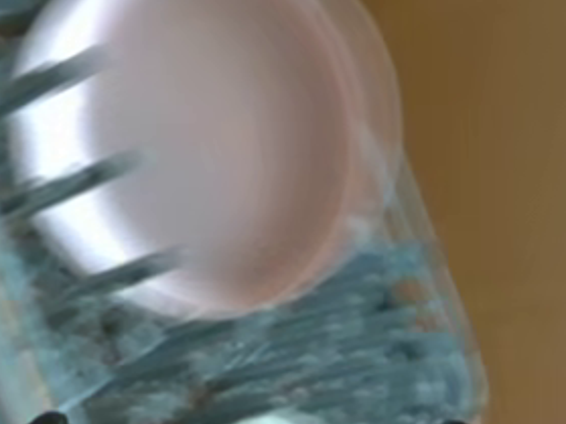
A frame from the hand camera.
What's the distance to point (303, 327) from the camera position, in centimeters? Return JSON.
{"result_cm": 52.3}
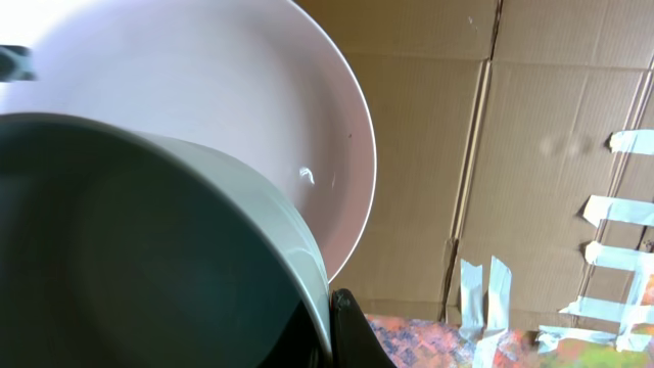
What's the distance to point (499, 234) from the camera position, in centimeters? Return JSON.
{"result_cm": 73.1}
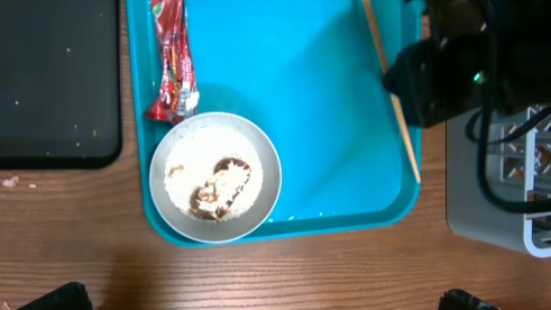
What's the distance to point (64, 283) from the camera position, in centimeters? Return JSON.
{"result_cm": 34.3}
